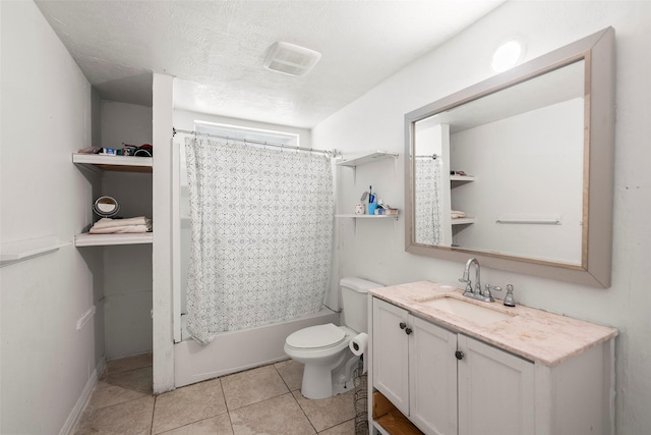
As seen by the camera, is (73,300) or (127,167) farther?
(127,167)

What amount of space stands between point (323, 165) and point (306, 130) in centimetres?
88

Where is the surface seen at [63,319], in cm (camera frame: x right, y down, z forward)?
(-154, 60, 172)

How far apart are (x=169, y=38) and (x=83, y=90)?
3.22ft

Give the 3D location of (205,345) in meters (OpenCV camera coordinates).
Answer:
(-0.95, 1.02, 2.31)

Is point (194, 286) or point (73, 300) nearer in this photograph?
point (73, 300)

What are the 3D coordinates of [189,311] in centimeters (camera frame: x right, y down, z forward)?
(-107, 73, 229)

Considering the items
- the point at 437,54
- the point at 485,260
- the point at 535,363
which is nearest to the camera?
the point at 535,363

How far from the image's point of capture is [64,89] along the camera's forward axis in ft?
5.89

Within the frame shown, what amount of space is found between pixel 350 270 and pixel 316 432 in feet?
4.27

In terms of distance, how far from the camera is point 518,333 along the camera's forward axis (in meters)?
1.08

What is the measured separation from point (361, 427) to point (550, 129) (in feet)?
6.25

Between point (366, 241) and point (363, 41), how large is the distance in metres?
1.49

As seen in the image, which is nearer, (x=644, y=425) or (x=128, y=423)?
(x=644, y=425)

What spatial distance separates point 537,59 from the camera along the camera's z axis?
4.31 ft

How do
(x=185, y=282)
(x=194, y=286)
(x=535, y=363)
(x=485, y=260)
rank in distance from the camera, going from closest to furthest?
(x=535, y=363), (x=485, y=260), (x=194, y=286), (x=185, y=282)

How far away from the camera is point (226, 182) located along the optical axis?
2398mm

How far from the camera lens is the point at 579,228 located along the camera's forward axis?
1194 millimetres

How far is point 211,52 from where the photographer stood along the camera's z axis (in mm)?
1872

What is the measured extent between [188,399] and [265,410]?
23.1 inches

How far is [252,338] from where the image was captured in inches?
98.3

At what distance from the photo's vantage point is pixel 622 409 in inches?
43.3

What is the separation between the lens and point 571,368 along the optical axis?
3.22 ft
